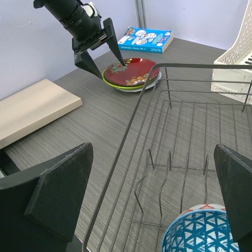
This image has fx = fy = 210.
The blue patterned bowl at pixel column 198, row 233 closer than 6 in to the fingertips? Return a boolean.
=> False
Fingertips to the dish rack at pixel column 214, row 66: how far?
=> About 14.2 in.
